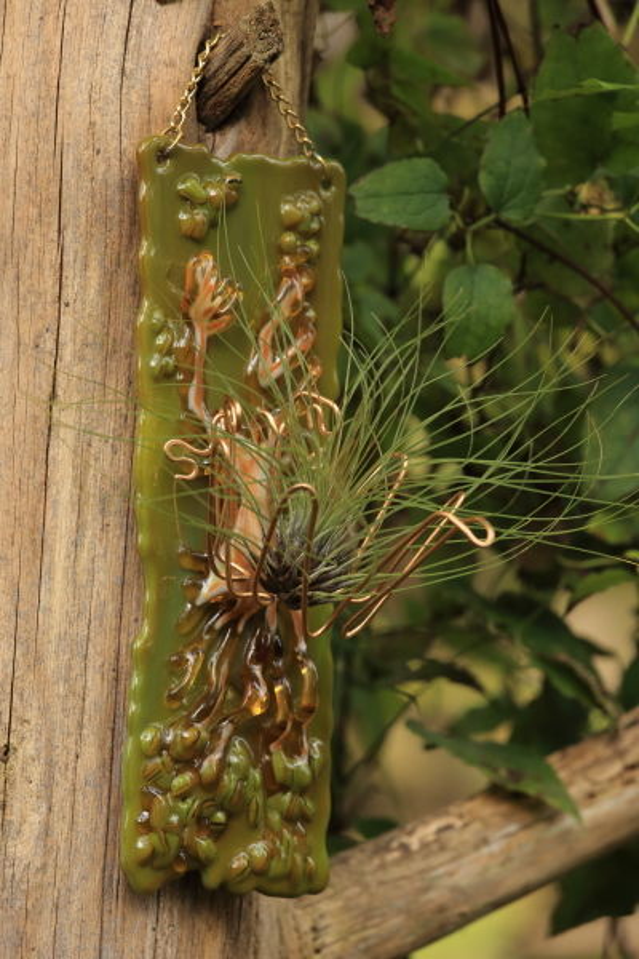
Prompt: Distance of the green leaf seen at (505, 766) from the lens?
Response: 43.1 cm.

